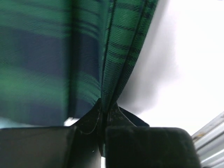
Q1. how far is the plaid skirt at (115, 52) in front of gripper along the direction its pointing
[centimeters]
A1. Roughly 0.6 centimeters

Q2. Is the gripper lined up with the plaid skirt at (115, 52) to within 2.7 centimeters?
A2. No

